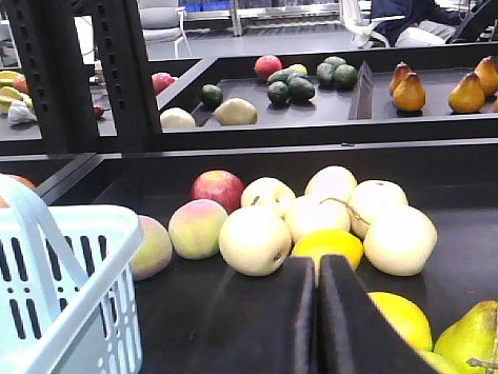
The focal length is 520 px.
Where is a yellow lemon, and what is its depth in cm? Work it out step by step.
Position in the image: (327, 244)
Opposite edges: (294, 247), (363, 249)
Apparent size = √((363 - 294)² + (249 - 247)²) = 69 px
Actual size ≈ 8.0 cm
Depth = focal length · actual size / apparent size = 520 · 8.0 / 69 = 60.3 cm
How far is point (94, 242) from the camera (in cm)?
47.6
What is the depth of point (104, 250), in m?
0.488
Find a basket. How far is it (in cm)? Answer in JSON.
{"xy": [52, 317], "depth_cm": 32.5}
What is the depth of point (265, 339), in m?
0.081
